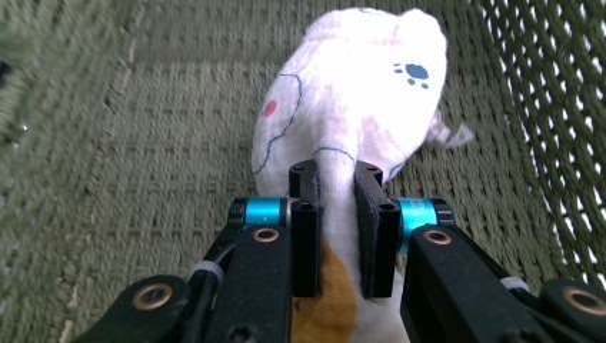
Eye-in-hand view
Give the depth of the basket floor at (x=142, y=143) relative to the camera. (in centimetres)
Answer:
17.1 cm
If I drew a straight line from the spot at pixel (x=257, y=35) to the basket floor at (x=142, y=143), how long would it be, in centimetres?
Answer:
10.2 cm
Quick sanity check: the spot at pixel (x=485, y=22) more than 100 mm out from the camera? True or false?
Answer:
true
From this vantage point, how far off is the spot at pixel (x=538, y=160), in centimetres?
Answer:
18.1 cm
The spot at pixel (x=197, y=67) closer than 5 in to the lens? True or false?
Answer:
false
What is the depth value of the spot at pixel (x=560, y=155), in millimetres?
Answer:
165 mm
